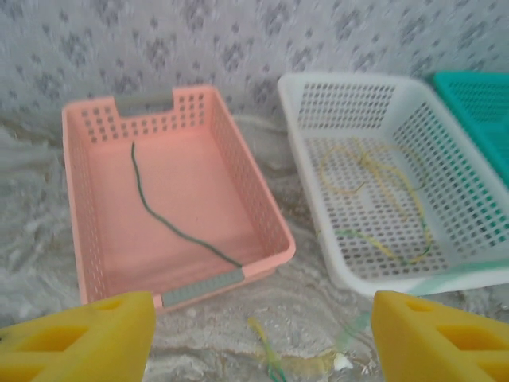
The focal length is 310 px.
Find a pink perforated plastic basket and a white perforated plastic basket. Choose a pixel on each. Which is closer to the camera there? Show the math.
Pink perforated plastic basket: at (256, 199), depth ≈ 40.1 cm
White perforated plastic basket: at (350, 79), depth ≈ 50.1 cm
Comparison: 40.1 < 50.1
Closer to the camera: pink perforated plastic basket
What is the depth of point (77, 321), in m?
0.07
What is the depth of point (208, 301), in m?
0.37
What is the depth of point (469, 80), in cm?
56.7
